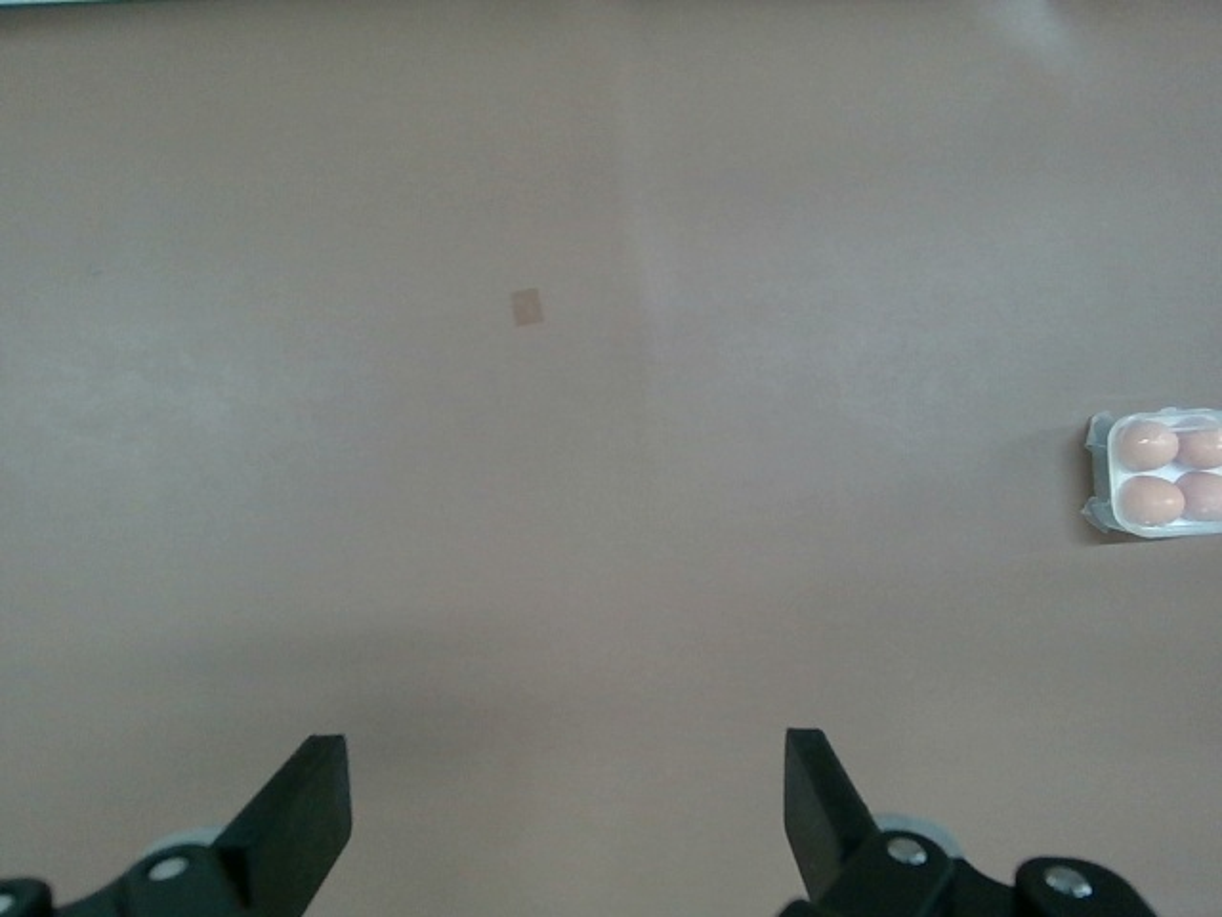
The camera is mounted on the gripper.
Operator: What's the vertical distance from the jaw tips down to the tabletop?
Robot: 46.7 cm
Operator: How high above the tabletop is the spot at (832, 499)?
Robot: 0.0 cm
